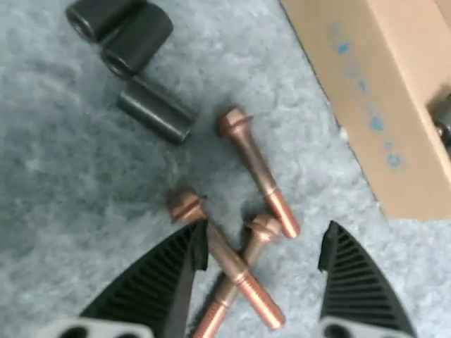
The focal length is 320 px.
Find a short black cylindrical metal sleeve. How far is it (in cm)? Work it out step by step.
Location: (127, 53)
Edge pixels: (111, 70), (165, 13)
Span in the image = sqrt((165 - 111)**2 + (70 - 13)**2) = 79 px
Real span ~ 3.7 cm
Depth = focal length * real span / span in the image = 320 * 3.7 / 79 = 15.0 cm
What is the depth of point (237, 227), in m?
0.16
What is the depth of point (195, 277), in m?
0.15
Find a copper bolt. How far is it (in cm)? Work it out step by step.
Location: (234, 123)
Edge pixels: (227, 113), (295, 219)
Span in the image = sqrt((295 - 227)**2 + (219 - 113)**2) = 126 px
Real span ~ 6.8 cm
Depth = focal length * real span / span in the image = 320 * 6.8 / 126 = 17.3 cm
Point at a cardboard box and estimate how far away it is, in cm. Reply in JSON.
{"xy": [379, 54], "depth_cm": 15.6}
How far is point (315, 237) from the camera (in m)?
0.18
